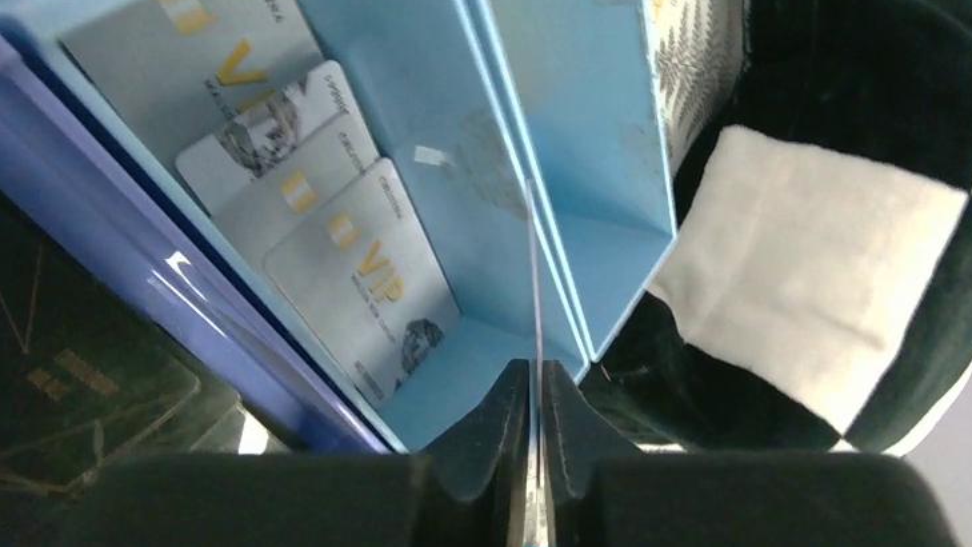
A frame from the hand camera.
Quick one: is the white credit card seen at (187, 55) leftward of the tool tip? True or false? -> True.
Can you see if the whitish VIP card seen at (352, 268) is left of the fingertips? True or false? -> True.
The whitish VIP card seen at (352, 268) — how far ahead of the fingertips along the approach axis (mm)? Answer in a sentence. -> To be level with the whitish VIP card seen at (352, 268), the gripper must still advance 48 mm.
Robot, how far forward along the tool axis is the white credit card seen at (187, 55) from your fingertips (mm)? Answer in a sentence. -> Moving straight along its axis, the tool tip reaches the level of the white credit card seen at (187, 55) after 56 mm.
